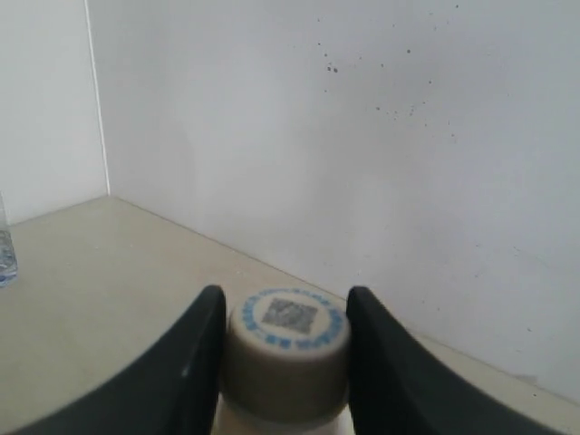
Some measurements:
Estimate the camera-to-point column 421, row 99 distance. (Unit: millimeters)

483 mm

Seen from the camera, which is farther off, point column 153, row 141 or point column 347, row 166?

point column 153, row 141

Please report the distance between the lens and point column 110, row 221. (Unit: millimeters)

817 mm

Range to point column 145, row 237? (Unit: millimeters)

770 mm

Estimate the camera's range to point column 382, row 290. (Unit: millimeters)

592 mm

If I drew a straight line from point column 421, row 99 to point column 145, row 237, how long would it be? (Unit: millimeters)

514 mm

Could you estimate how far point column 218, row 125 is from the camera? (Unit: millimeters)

680 mm

